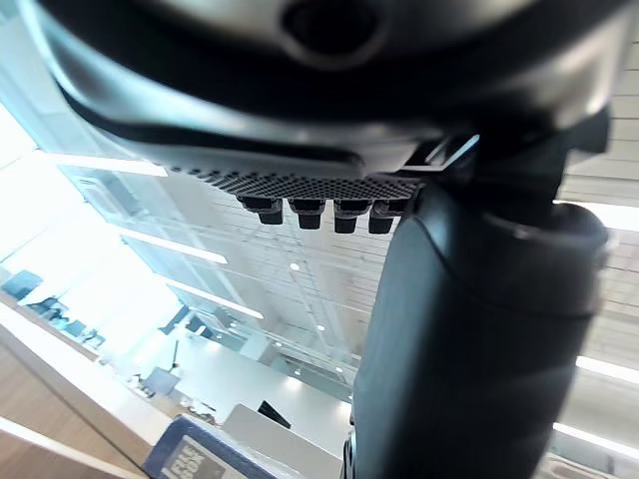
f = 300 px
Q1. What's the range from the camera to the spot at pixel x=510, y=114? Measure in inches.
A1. 1.7in

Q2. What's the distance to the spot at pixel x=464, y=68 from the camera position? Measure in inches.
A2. 1.5in

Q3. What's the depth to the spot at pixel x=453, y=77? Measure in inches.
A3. 1.6in

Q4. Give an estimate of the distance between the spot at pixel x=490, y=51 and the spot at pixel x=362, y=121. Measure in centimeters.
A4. 1.8cm

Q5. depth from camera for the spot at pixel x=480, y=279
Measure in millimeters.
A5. 43mm

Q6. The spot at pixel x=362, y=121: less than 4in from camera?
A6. Yes

